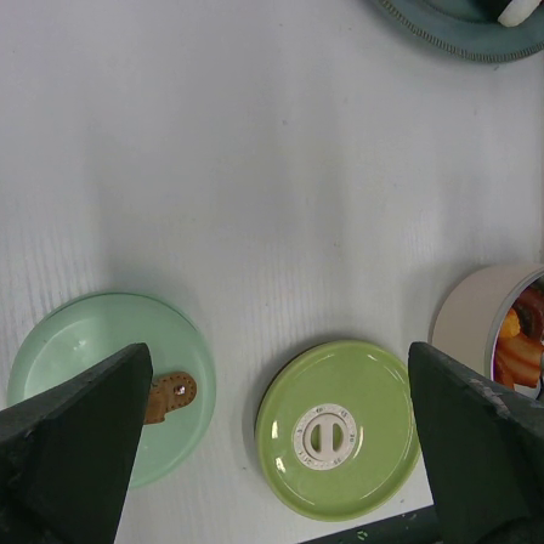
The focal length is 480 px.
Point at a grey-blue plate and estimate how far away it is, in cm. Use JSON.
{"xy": [453, 24], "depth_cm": 29.7}
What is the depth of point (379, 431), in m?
0.307
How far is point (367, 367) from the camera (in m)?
0.301
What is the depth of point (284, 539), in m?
0.304
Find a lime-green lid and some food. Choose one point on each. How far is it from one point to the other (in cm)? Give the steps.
Lime-green lid: at (334, 428), depth ≈ 29.8 cm
Food: at (526, 322), depth ≈ 33.0 cm
Difference in the image plane ≈ 15.2 cm
Depth difference = 33.0 − 29.8 = 3.2 cm
Total distance = √(difference in the image plane² + depth difference²) = √(15.2² + 3.2²) = 15.5 cm
